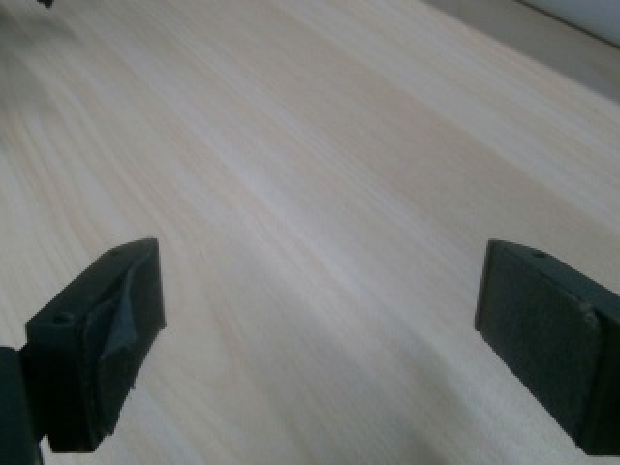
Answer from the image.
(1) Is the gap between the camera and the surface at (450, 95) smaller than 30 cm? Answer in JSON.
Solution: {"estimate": true}
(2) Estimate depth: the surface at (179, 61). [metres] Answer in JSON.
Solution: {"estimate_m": 0.20}
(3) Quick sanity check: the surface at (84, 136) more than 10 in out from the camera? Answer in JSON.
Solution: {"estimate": false}
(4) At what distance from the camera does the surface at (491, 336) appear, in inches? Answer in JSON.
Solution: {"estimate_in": 4}
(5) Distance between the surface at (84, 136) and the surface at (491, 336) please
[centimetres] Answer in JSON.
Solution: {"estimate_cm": 17}
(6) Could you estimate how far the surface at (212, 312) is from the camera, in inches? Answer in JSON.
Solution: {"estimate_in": 5}
